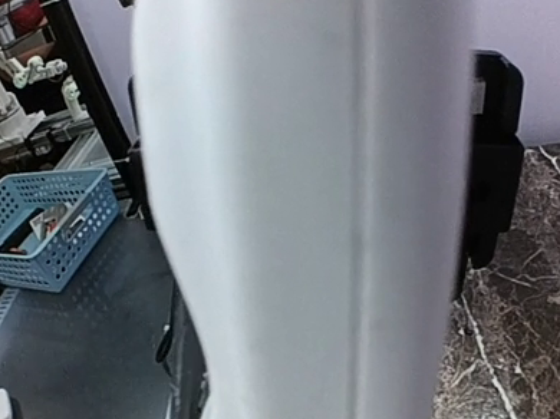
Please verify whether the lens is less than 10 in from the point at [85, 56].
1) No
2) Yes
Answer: 1
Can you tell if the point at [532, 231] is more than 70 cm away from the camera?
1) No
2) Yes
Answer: 1
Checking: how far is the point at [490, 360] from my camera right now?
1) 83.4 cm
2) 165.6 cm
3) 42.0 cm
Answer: 3
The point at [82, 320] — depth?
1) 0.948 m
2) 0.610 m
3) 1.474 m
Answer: 2
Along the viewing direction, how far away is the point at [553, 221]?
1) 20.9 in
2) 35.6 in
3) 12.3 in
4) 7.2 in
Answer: 1
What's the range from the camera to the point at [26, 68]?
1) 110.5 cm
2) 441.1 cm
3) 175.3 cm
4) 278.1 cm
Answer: 1
